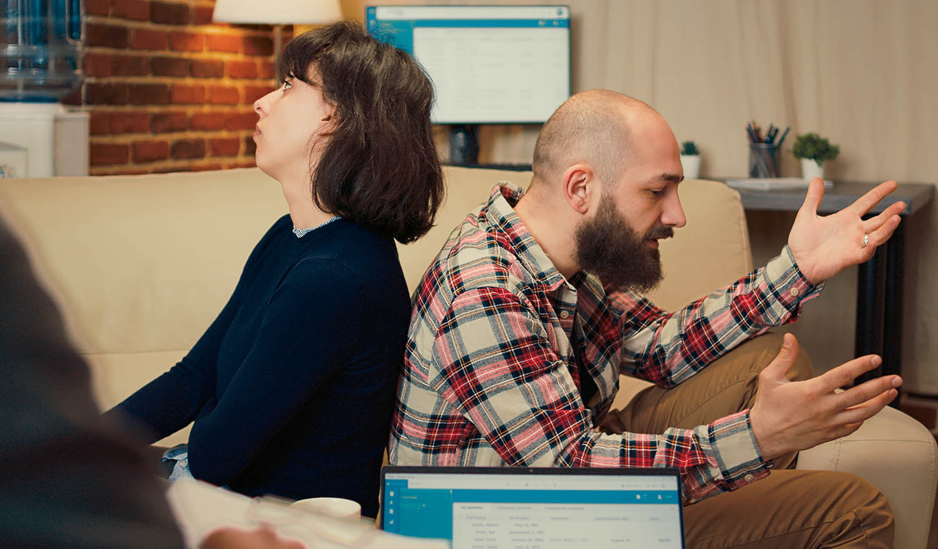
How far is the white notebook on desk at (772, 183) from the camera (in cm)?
276.2
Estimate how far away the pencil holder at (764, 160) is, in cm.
305.5
